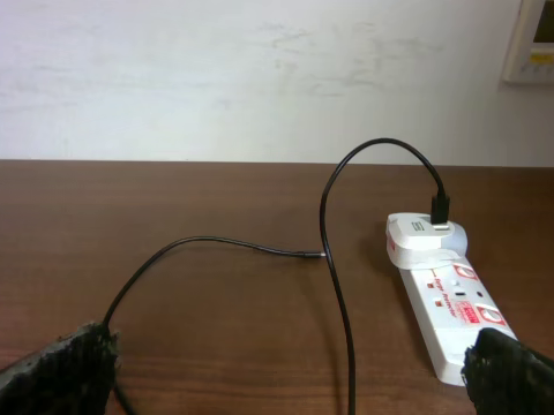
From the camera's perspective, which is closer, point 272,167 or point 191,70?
point 191,70

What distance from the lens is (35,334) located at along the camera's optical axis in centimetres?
31.7

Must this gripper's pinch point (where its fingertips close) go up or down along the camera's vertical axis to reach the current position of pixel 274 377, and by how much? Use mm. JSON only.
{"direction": "down", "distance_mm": 92}

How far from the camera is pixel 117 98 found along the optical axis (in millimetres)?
584

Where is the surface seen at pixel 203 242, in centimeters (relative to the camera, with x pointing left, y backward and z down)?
(8.2, -43.0, 4.0)

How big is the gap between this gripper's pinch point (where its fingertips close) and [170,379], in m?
0.221

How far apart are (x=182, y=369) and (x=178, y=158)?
410 millimetres

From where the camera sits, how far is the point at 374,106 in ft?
1.894

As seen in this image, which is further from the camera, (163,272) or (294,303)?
(163,272)

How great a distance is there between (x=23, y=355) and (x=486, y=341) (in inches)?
13.22

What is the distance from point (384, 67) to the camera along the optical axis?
1.796ft

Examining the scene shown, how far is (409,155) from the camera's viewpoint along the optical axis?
0.618m

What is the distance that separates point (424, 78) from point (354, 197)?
0.216m

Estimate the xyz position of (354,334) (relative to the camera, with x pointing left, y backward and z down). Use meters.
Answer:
(-0.066, -0.312, 0.107)

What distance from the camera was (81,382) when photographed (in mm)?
83

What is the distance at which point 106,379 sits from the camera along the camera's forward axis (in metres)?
0.093

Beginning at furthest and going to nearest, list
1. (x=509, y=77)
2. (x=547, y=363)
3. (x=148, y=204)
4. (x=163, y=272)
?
1. (x=509, y=77)
2. (x=148, y=204)
3. (x=163, y=272)
4. (x=547, y=363)

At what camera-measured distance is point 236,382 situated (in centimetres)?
27.5

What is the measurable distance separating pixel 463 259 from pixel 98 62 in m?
0.553

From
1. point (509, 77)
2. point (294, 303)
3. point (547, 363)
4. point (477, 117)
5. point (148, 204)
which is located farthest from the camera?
point (477, 117)

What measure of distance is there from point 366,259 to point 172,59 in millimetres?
399

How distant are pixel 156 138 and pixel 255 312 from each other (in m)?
0.389

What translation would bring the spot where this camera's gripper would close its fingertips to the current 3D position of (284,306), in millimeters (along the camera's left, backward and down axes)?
(-3, -247, 55)

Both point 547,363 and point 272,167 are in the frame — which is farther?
point 272,167

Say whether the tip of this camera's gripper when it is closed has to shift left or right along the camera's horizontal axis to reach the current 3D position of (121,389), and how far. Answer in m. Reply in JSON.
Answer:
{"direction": "left", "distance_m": 0.115}

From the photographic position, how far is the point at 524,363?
72 mm

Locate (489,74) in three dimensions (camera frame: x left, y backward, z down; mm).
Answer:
(-322, -546, -201)
